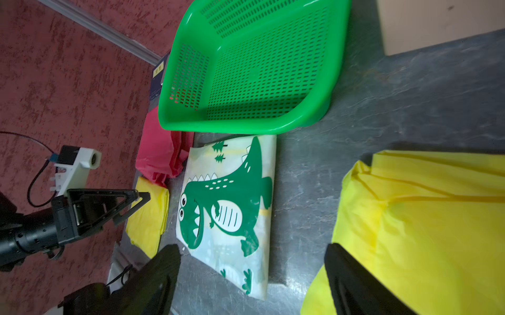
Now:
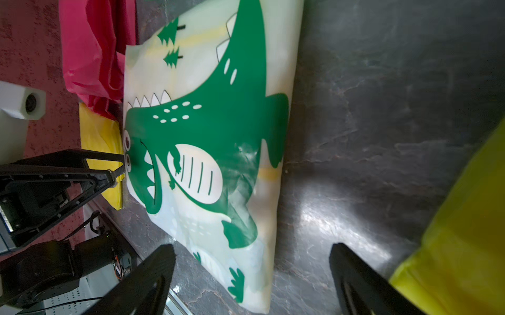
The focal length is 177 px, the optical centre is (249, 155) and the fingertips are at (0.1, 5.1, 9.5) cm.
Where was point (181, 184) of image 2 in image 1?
[218, 223]
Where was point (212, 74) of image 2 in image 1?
[239, 167]
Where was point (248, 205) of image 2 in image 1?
[254, 228]
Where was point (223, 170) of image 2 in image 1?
[243, 211]
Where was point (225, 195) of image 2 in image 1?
[243, 225]
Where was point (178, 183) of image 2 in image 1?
[216, 222]
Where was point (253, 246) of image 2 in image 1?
[257, 251]
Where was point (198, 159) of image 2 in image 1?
[230, 207]
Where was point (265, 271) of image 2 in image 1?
[263, 269]
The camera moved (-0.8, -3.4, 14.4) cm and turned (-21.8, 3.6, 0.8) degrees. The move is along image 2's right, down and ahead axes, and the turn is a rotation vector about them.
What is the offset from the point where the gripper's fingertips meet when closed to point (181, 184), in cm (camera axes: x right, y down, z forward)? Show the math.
In image 1: (218, 223)
Lens distortion: small, but non-square pixels can throw off triangulation
Depth by eye ≈ 15.9 cm
Right of the camera ≈ -6.1 cm
Down from the camera ≈ 2.4 cm
Offset = (right, down, depth) − fingertips = (-6.1, 2.4, 15.9) − (0.1, 5.1, 9.5) = (-6.2, -2.7, 6.4) cm
Between the fingers? no
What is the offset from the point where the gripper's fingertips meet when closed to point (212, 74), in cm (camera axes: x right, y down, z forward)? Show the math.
In image 1: (239, 167)
Lens distortion: small, but non-square pixels can throw off triangulation
Depth by eye ≈ 12.7 cm
Right of the camera ≈ -2.6 cm
Down from the camera ≈ -5.4 cm
Offset = (right, down, depth) − fingertips = (-2.6, -5.4, 12.7) − (0.1, 5.1, 9.5) = (-2.7, -10.5, 3.2) cm
Between the fingers? no
